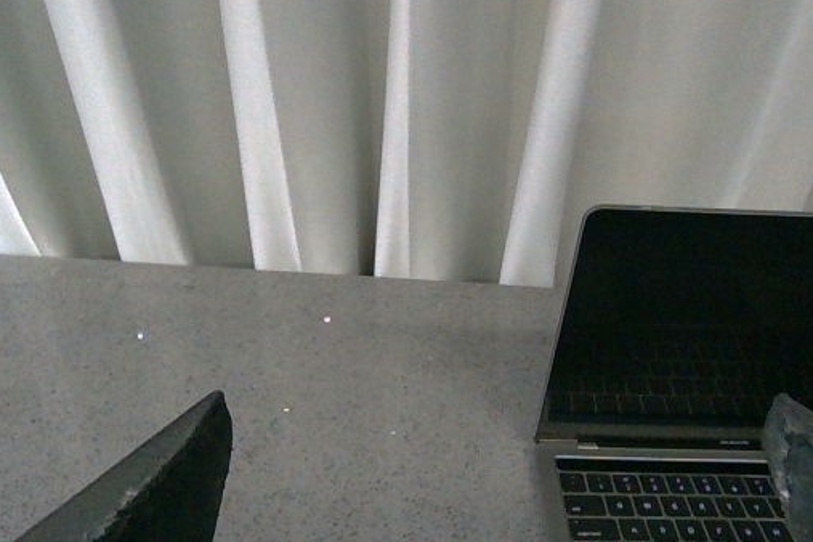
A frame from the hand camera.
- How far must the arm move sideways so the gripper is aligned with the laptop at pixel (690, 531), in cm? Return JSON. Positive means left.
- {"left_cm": -16.0}
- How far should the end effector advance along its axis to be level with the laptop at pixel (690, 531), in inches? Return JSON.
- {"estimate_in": 7.9}
